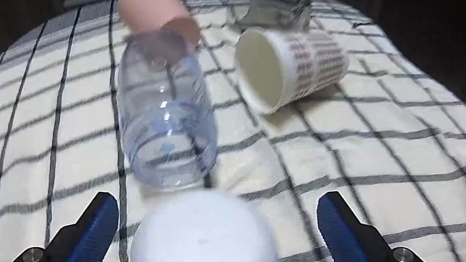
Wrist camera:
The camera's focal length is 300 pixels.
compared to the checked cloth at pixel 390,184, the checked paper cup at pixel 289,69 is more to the left in this shot.
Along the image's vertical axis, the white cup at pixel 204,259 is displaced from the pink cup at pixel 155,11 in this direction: down.
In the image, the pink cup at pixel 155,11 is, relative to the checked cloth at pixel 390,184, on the left.
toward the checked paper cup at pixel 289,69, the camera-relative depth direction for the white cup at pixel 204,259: farther
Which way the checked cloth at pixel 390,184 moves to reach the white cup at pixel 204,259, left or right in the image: left.
